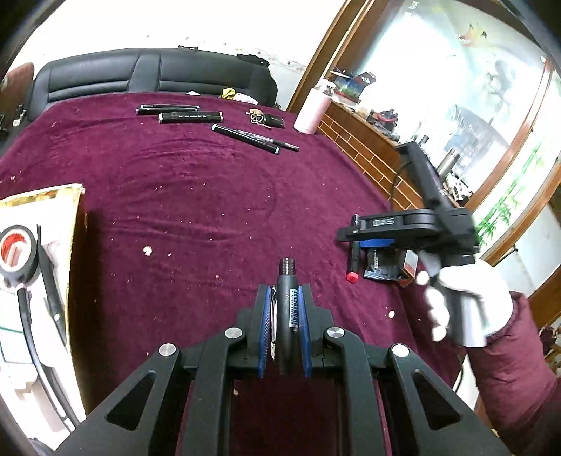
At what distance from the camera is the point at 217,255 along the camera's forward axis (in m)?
0.21

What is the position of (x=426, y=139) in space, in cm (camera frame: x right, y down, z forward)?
(76.5, -51.4, 85.6)

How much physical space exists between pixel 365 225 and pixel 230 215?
0.16 metres

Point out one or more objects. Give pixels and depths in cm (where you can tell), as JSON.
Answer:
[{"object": "bench", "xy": [196, 196], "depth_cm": 25.4}, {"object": "open box", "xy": [58, 236]}, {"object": "black padded seat", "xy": [147, 71]}, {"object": "pink bottle", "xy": [311, 110], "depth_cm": 53.9}, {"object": "black pen", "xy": [286, 309], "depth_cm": 10.8}]

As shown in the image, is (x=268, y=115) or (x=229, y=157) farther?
(x=268, y=115)

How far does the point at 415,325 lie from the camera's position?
0.837 feet

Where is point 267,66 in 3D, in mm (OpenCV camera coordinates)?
(-104, -1285, 1242)

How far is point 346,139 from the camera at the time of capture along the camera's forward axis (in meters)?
1.11

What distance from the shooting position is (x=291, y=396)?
0.474ft

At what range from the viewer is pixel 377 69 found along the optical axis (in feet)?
3.19

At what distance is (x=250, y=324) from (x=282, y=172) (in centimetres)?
33.1

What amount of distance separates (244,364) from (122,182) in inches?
10.47

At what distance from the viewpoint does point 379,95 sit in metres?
1.01

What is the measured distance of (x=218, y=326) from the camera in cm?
16.5

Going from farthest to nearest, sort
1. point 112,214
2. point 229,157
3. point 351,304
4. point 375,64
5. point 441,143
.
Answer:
point 375,64
point 441,143
point 229,157
point 351,304
point 112,214

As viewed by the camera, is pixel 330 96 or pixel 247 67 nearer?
pixel 330 96

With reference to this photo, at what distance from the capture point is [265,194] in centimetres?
31.2

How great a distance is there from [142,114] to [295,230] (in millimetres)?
407
